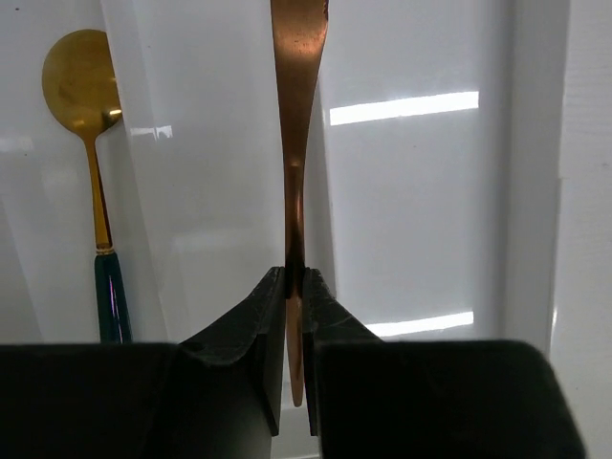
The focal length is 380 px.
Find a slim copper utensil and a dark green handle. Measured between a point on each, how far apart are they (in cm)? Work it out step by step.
Slim copper utensil: pixel (298, 19), depth ≈ 9.6 cm
Dark green handle: pixel (113, 317), depth ≈ 18.6 cm
Difference in the image plane ≈ 13.6 cm
Depth difference = 18.6 − 9.6 = 9.0 cm
Total distance = √(difference in the image plane² + depth difference²) = √(13.6² + 9.0²) = 16.3 cm
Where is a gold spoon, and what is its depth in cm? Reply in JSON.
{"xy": [79, 85], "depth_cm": 16.5}
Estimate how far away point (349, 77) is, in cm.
18.1
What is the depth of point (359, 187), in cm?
19.5
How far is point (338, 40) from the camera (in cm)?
17.7
